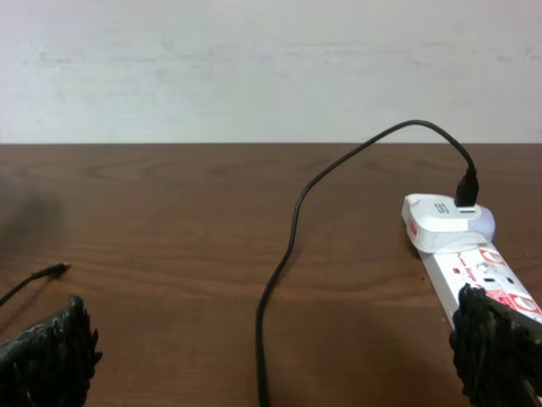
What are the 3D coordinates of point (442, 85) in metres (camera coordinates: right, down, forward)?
(0.260, -0.179, 0.557)

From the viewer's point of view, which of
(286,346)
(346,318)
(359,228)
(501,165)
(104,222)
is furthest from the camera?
(501,165)

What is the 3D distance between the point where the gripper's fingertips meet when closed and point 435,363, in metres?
0.23

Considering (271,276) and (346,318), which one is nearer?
(346,318)

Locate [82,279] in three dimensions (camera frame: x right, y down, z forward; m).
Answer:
(-0.184, 0.074, 0.354)

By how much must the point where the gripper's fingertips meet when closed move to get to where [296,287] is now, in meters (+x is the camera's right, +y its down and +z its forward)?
(0.025, 0.042, 0.241)

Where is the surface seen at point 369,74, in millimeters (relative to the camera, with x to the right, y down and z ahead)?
(150, -196, 555)

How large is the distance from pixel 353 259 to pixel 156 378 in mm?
208

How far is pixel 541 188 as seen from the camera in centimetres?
47.1

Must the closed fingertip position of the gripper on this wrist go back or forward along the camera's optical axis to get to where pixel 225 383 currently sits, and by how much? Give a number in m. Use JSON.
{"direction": "forward", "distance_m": 0.164}

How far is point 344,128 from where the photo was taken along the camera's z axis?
0.60 metres

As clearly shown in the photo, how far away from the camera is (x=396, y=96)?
56.9 cm

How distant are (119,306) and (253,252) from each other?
137mm

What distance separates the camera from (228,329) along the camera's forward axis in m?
0.30

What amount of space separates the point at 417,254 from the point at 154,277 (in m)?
0.26

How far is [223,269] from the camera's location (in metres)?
0.36

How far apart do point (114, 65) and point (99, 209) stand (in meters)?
0.25

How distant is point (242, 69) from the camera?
0.56 m

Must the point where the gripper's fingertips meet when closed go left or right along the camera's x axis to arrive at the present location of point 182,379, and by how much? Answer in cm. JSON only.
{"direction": "left", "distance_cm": 6.2}

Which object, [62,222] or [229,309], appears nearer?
[229,309]

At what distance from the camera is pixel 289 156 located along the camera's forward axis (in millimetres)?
574

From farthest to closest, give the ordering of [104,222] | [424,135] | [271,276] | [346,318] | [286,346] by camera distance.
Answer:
[424,135] → [104,222] → [271,276] → [346,318] → [286,346]

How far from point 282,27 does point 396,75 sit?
0.18m

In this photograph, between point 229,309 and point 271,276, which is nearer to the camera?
point 229,309

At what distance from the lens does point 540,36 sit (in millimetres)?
515

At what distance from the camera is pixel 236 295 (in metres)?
0.33

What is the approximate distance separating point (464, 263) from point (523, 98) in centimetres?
38.9
